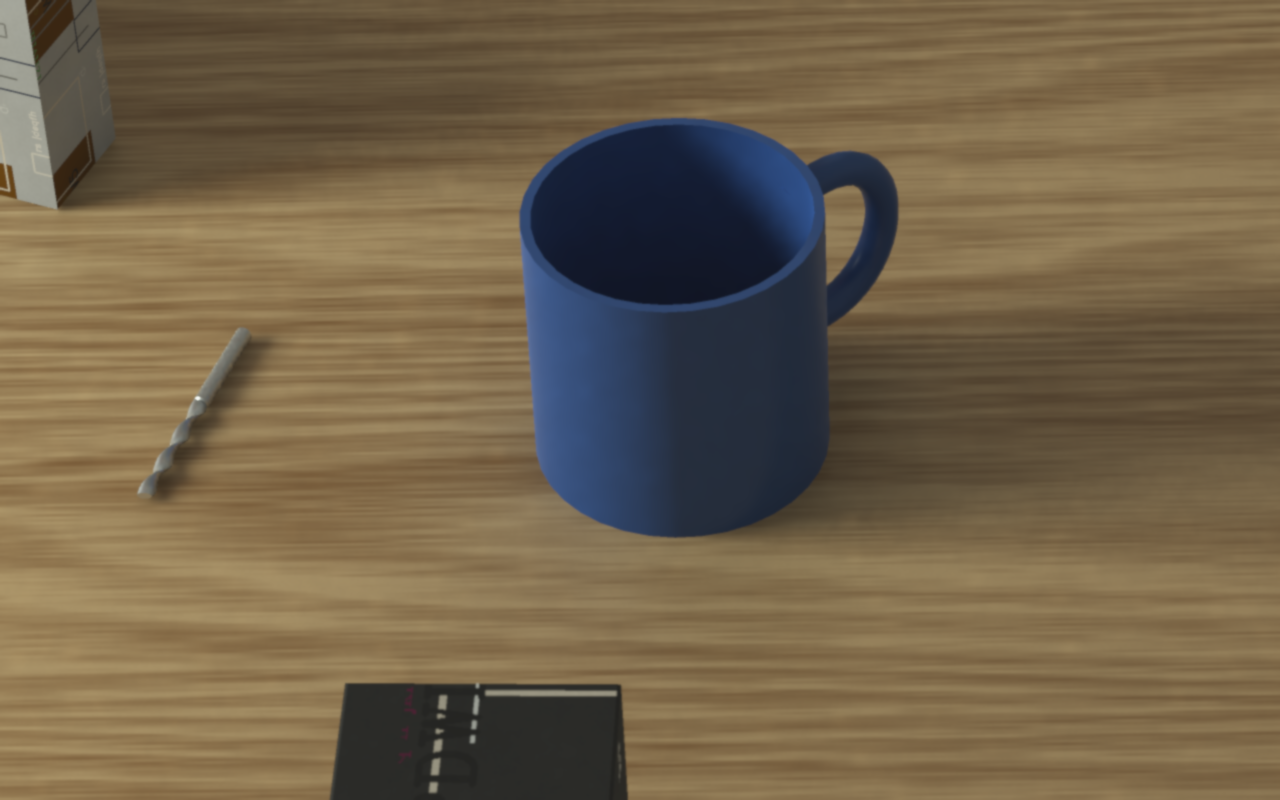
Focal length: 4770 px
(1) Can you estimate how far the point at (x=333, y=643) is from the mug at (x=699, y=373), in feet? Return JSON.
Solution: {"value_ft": 0.4}
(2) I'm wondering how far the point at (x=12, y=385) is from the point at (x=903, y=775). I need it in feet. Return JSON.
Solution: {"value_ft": 1.0}
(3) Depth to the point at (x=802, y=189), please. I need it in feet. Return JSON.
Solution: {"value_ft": 4.3}
